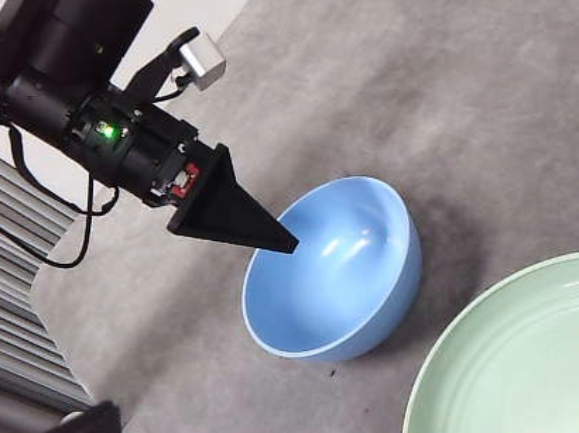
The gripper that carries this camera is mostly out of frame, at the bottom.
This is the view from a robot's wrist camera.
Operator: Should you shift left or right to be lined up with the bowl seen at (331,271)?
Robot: left
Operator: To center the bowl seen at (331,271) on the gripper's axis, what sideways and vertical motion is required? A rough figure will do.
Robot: left by 0.02 metres; down by 0.10 metres
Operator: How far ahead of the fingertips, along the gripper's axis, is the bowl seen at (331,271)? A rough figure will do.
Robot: 0.34 metres
